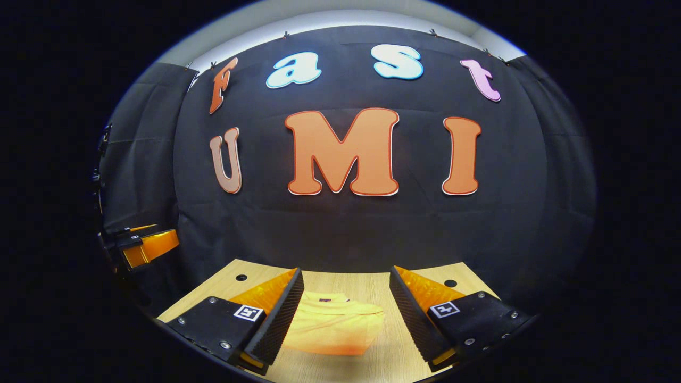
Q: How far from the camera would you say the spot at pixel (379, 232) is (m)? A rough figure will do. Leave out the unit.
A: 0.55
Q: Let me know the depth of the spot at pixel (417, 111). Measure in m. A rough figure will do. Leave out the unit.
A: 0.43
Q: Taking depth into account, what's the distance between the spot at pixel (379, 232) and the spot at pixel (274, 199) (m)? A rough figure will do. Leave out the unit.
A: 0.38
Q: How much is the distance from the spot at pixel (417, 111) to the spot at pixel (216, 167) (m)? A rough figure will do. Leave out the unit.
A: 0.77
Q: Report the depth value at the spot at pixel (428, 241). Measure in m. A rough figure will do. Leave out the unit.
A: 0.53
